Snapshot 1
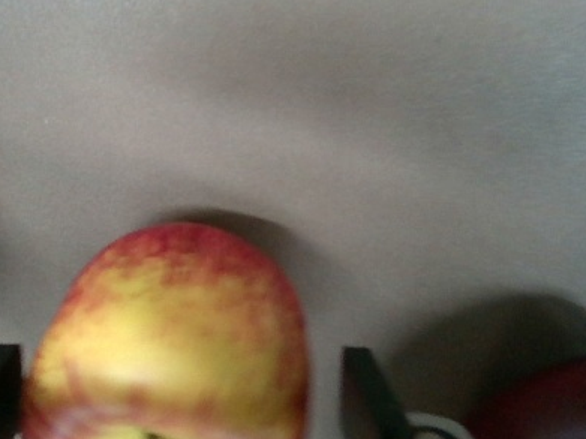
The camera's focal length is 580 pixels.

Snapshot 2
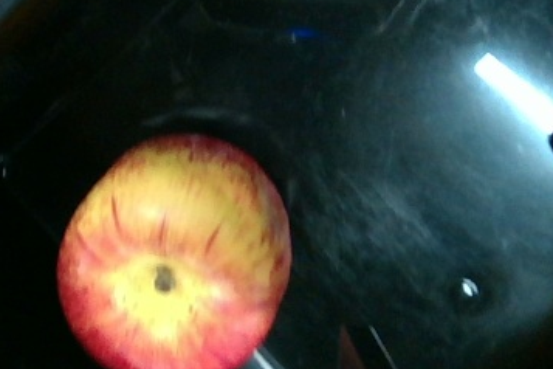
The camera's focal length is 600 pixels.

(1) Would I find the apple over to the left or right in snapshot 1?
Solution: Left
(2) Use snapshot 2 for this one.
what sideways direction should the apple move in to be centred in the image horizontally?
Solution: Right
